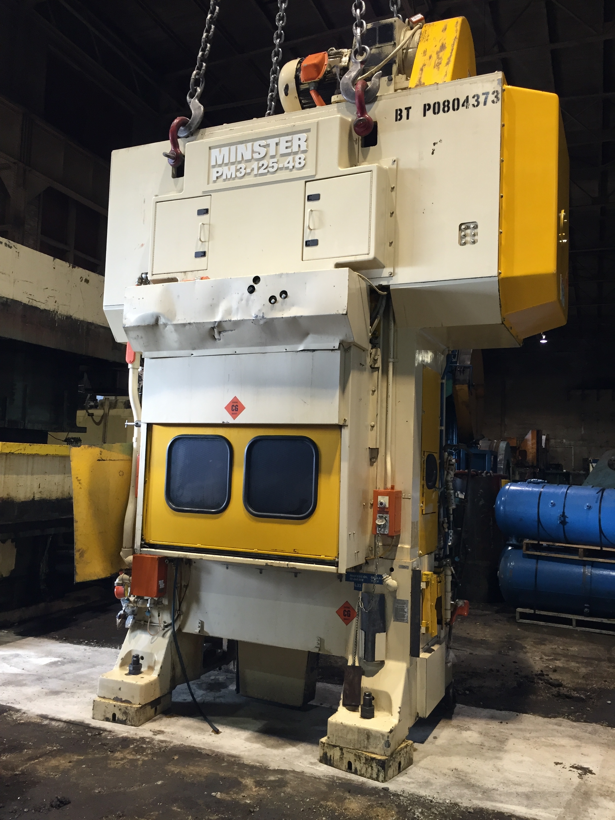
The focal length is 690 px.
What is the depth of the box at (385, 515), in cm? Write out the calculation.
Edge pixels: (388, 488), (386, 535)
True size ≈ 26.5 cm
Apparent size = √((388 - 386)² + (535 - 488)²) = 47 px
Distance = focal length · true size / apparent size = 690 · 26.5 / 47 = 389.0 cm
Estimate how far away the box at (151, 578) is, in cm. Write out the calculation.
Edge pixels: (150, 554), (150, 597)
True size ≈ 28.0 cm
Apparent size = 597 - 554 = 43 px
Distance = focal length · true size / apparent size = 690 · 28.0 / 43 = 449.3 cm
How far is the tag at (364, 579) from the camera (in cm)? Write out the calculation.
Edge pixels: (345, 580), (383, 582)
True size ≈ 22.1 cm
Apparent size = √((383 - 345)² + (582 - 580)²) = 38 px
Distance = focal length · true size / apparent size = 690 · 22.1 / 38 = 401.3 cm
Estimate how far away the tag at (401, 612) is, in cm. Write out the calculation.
Edge pixels: (401, 599), (400, 622)
True size ≈ 13.0 cm
Apparent size = √((401 - 400)² + (622 - 599)²) = 23 px
Distance = focal length · true size / apparent size = 690 · 13.0 / 23 = 390.0 cm
